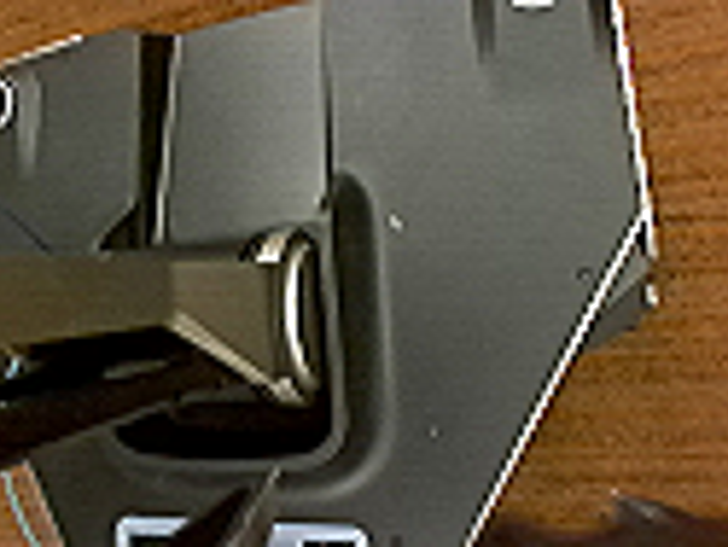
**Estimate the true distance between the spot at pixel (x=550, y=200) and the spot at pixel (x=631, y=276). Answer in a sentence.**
The spot at pixel (x=631, y=276) lies at a distance from the spot at pixel (x=550, y=200) of about 7.6 centimeters.

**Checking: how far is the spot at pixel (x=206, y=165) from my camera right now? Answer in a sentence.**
From the viewpoint of this photo, the spot at pixel (x=206, y=165) is 50.1 centimeters away.

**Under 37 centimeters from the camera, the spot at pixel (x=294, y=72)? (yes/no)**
No

